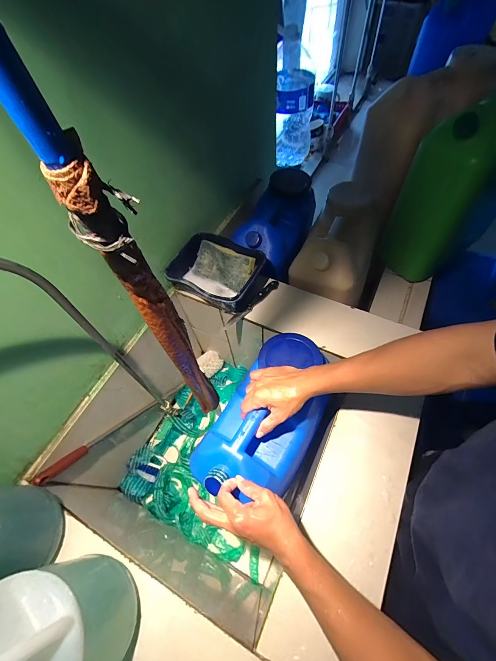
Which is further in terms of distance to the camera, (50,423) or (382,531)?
(50,423)

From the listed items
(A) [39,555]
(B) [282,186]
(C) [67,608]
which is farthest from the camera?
(B) [282,186]

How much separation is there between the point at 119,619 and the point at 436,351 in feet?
1.768

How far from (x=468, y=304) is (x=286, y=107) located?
92.3cm

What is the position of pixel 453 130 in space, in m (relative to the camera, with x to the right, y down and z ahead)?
(0.400, -0.390, 0.566)

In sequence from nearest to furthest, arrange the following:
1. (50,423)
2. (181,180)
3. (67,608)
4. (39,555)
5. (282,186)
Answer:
(67,608)
(39,555)
(50,423)
(181,180)
(282,186)

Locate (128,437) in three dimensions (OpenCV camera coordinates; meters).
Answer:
(-0.362, 0.327, 0.885)

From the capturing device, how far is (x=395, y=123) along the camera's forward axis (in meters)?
0.757

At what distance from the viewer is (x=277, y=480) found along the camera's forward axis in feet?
1.643

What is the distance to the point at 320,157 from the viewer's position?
130.0 centimetres

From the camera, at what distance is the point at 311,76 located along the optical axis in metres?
1.033

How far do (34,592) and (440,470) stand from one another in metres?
0.495

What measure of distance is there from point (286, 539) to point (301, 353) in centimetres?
29.5

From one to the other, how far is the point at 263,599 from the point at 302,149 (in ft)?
5.101

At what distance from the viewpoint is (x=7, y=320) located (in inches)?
16.86

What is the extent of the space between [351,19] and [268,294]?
1331 millimetres

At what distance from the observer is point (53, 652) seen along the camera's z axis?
0.923 ft

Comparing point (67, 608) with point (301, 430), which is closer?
point (67, 608)

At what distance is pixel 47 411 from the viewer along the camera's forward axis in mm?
549

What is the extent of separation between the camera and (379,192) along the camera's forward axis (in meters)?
1.032

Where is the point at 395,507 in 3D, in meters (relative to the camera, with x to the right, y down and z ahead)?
(0.244, 0.292, 0.479)

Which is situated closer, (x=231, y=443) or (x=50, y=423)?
(x=231, y=443)

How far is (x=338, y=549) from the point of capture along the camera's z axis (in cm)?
45.7
